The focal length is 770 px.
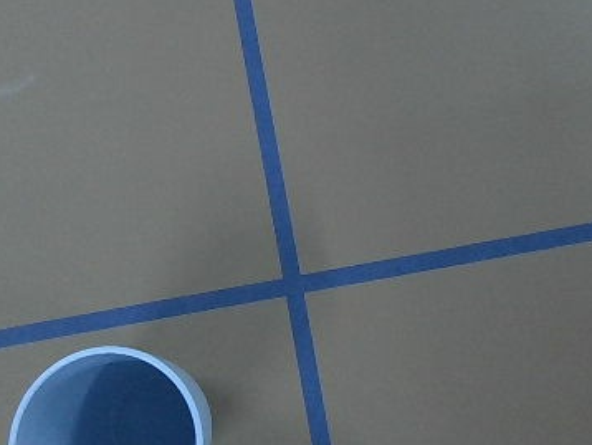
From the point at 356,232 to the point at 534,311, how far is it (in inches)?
3.65

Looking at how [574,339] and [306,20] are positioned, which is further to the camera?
[306,20]

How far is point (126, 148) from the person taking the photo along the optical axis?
387 mm

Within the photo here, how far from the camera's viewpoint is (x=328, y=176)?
0.382 metres

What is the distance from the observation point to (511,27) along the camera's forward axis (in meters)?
0.390

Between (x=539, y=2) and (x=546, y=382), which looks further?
(x=539, y=2)

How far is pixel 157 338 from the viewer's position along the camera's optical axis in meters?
0.372

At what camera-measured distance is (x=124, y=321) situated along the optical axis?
37.4cm

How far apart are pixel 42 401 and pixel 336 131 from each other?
0.613 ft

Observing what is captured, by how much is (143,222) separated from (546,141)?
8.01 inches

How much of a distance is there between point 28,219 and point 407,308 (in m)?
0.192

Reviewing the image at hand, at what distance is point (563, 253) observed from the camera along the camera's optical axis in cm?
37.2

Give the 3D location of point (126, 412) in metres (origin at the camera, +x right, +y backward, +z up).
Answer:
(-0.080, -0.363, -0.090)

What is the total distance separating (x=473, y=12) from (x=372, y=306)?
158 millimetres

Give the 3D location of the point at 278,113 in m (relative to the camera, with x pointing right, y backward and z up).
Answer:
(-0.009, -0.387, 0.055)

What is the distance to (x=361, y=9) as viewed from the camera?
1.293 feet

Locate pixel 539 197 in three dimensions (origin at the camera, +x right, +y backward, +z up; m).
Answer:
(0.119, -0.377, 0.012)

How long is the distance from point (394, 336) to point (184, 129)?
146 mm

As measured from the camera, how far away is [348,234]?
37.7cm

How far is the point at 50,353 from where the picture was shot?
0.374 meters
